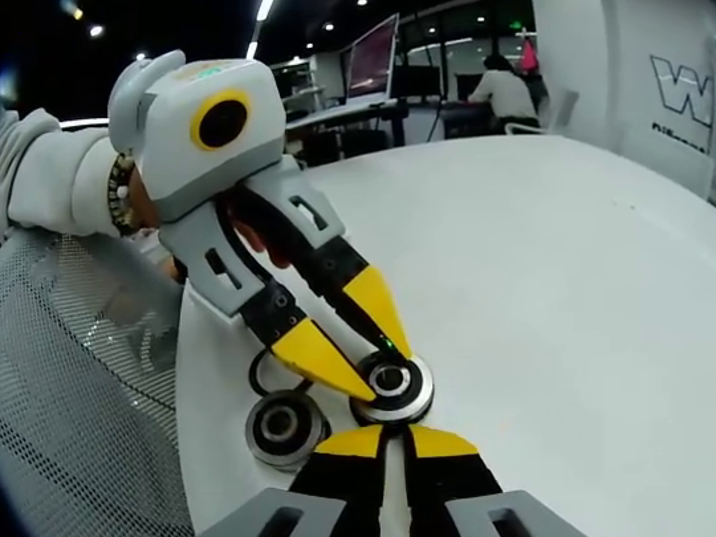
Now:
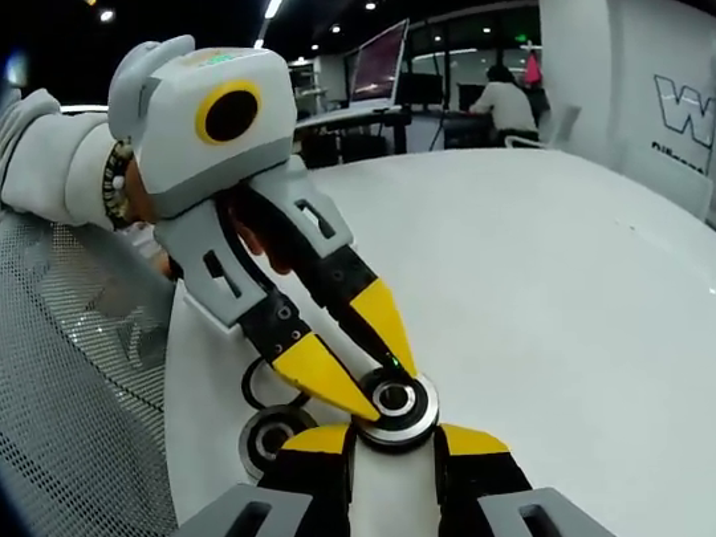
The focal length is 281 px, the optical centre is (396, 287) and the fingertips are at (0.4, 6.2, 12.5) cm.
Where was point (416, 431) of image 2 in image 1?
[411, 410]
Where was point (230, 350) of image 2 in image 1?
[234, 341]
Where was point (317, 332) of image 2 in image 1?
[313, 318]
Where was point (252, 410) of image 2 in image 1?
[257, 396]
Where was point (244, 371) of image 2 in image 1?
[250, 363]
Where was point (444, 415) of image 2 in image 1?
[438, 395]
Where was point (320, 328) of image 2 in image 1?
[316, 314]
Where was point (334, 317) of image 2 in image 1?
[331, 305]
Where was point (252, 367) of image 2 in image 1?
[258, 359]
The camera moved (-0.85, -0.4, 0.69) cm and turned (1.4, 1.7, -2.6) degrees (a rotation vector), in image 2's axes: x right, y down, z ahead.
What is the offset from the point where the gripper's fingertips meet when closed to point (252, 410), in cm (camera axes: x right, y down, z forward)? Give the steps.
In image 1: (257, 396)
Lens distortion: too large to triangulate
Depth ~ 13.4 cm
Right of the camera ~ -8.2 cm
Down from the camera ~ 7.0 cm
Offset = (right, down, depth) - fingertips = (-8.2, 7.0, 13.4) - (0.4, 6.2, 12.5) = (-8.6, 0.8, 0.9) cm
Would closing now pinch that exact spot? no
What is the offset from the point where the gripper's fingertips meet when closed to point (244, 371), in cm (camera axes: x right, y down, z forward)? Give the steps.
In image 1: (250, 363)
Lens distortion: too large to triangulate
Depth ~ 15.5 cm
Right of the camera ~ -9.7 cm
Down from the camera ~ 5.4 cm
Offset = (right, down, depth) - fingertips = (-9.7, 5.4, 15.5) - (0.4, 6.2, 12.5) = (-10.1, -0.8, 3.0) cm
Would closing now pinch that exact spot? no
